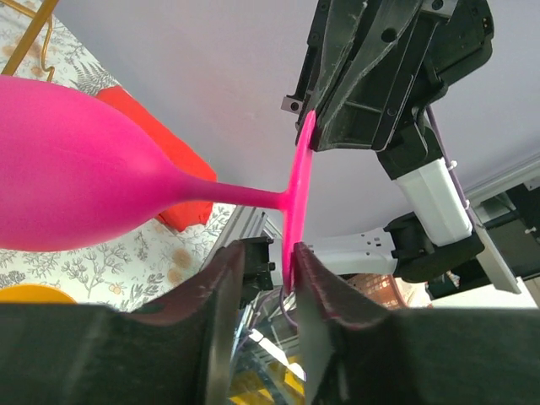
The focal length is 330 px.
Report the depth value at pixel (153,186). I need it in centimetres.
That's 13.6 centimetres.
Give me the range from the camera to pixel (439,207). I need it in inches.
Around 15.2 inches.
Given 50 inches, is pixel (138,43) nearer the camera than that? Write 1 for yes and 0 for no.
1
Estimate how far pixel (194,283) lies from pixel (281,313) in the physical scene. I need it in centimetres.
66.4 centimetres
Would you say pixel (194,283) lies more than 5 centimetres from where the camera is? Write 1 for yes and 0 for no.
1
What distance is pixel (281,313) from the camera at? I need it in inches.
Looks like 28.4 inches.
